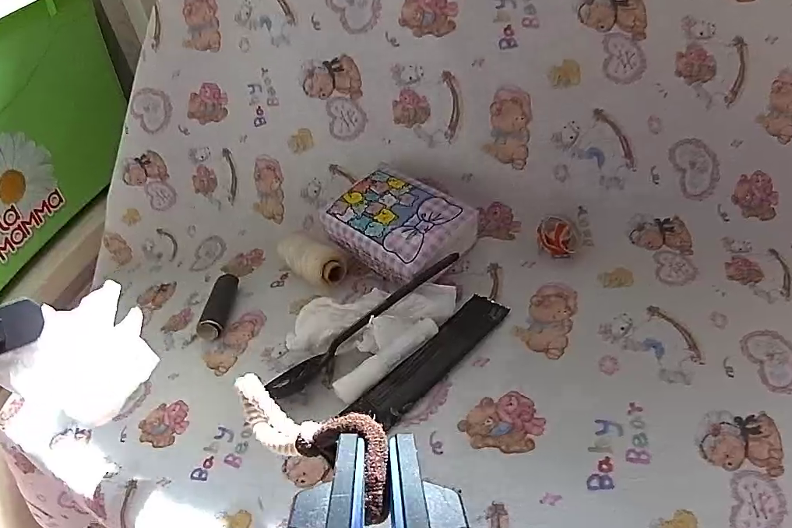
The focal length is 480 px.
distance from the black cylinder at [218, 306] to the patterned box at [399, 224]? My estimate is 120mm.
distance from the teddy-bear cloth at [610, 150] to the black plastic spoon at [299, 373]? My estimate is 212mm.
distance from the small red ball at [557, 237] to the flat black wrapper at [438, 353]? My estimate is 95mm.
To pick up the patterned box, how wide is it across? Around 78mm, I'd say.
